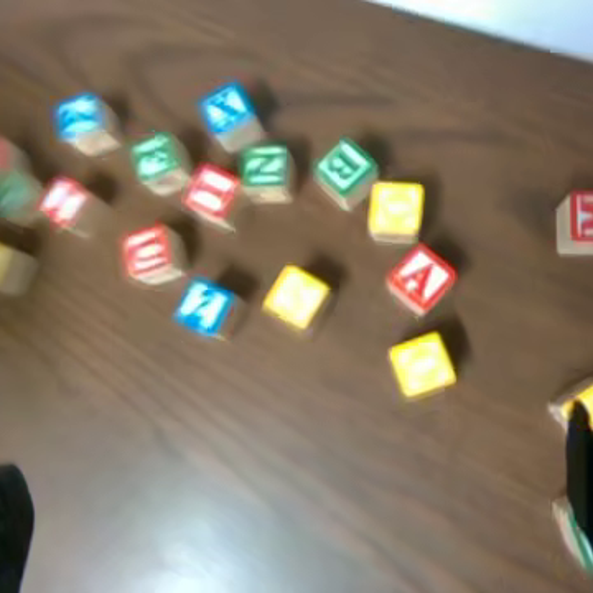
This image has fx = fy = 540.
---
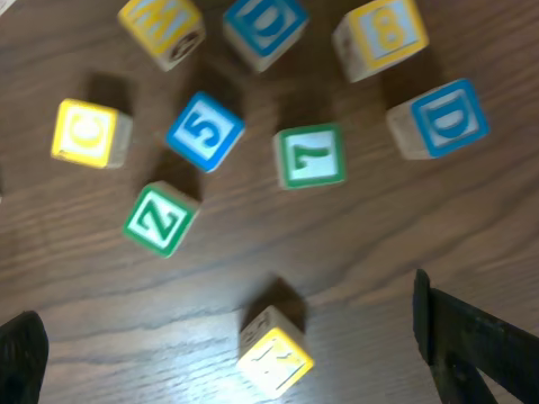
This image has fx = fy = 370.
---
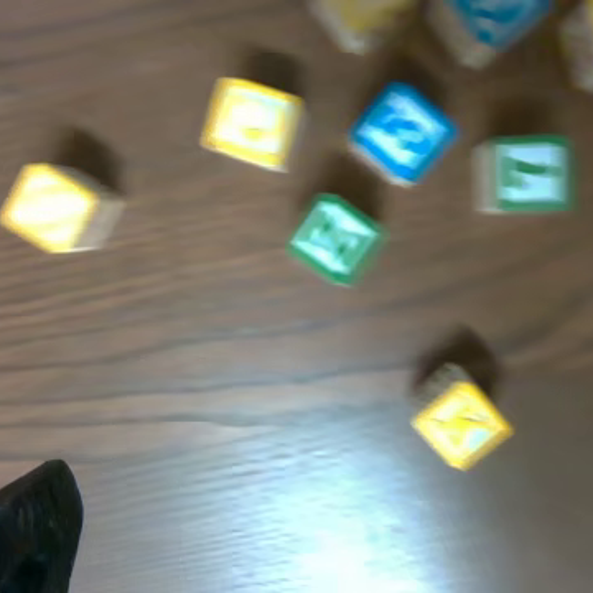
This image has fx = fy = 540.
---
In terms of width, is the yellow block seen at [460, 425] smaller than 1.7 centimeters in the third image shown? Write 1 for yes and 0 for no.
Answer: 0
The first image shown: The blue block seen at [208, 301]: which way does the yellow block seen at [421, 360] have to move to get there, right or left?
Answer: Left
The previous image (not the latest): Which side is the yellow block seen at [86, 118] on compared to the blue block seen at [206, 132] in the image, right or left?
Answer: Left
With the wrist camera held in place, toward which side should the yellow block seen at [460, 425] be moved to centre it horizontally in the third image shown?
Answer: Left
